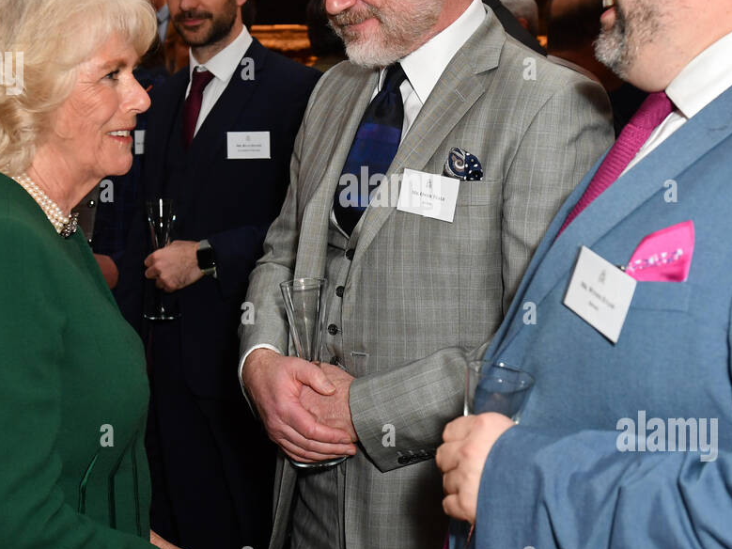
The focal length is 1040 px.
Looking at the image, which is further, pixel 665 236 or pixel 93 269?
pixel 93 269

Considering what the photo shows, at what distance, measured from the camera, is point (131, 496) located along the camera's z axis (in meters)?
1.85

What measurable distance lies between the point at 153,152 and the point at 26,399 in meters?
2.49

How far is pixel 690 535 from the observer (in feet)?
3.77

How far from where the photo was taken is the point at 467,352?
2.07 metres

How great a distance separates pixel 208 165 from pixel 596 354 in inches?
101

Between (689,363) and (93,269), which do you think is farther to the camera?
(93,269)

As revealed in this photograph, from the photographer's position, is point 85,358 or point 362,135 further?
point 362,135

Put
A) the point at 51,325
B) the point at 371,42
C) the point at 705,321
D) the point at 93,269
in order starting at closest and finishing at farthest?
1. the point at 705,321
2. the point at 51,325
3. the point at 93,269
4. the point at 371,42

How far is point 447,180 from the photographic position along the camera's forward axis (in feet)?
6.88

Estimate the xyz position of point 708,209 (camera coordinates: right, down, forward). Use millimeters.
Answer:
(411, -78, 1237)

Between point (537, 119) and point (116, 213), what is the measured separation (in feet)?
8.07

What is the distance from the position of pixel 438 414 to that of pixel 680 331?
831 millimetres

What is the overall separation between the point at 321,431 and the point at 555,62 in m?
0.92

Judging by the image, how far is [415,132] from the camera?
7.13 feet

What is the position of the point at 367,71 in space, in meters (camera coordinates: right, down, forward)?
(0.00, -0.50, 2.55)

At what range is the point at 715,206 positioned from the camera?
4.04ft

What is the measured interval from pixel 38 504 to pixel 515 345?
722 millimetres

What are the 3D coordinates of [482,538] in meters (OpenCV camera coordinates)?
(0.15, 0.33, 1.34)

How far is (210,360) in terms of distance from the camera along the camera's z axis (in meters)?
3.58

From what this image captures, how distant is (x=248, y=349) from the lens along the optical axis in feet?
7.78

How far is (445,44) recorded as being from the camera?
7.47ft

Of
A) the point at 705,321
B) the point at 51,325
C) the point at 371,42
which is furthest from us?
the point at 371,42
